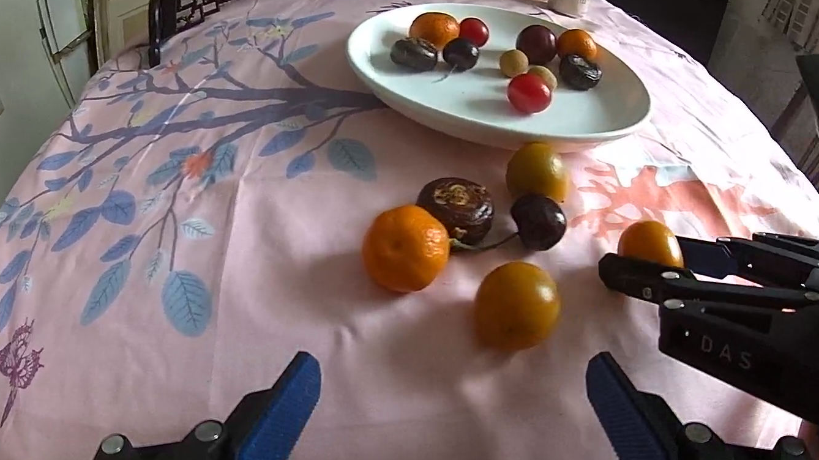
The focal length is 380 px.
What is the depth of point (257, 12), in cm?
39.0
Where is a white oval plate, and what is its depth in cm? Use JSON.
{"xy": [467, 105], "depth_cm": 26.3}
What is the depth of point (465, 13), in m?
0.35
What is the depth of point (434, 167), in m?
0.23
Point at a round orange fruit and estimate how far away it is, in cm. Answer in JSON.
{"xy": [406, 246], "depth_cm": 15.6}
